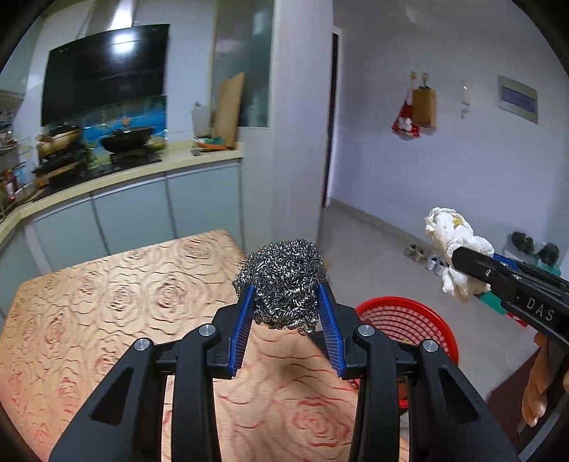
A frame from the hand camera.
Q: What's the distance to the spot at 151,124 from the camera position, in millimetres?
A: around 1085 mm
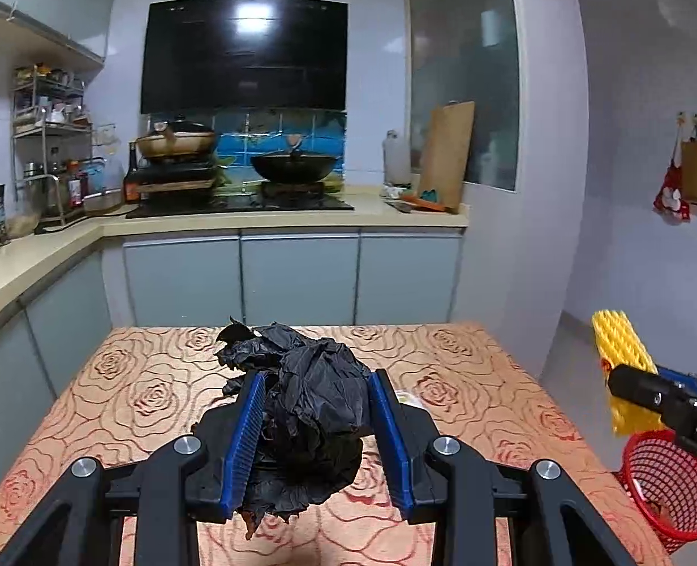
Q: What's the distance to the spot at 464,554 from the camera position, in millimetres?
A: around 44 mm
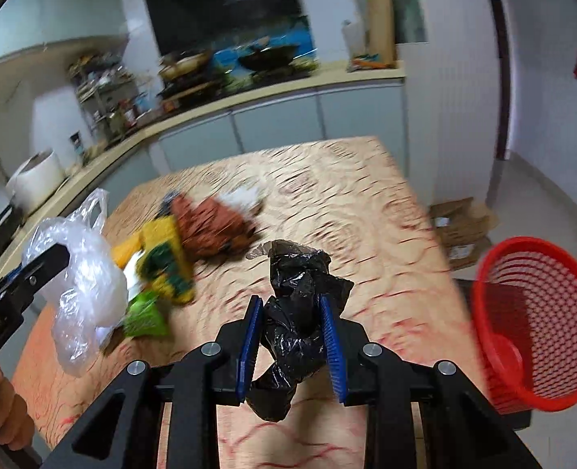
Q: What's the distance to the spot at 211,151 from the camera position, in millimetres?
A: around 1029 mm
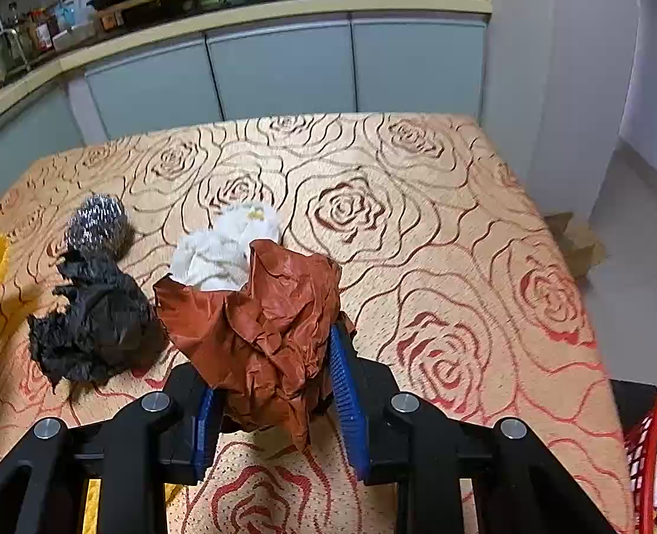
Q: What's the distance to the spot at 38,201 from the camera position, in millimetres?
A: around 338 mm
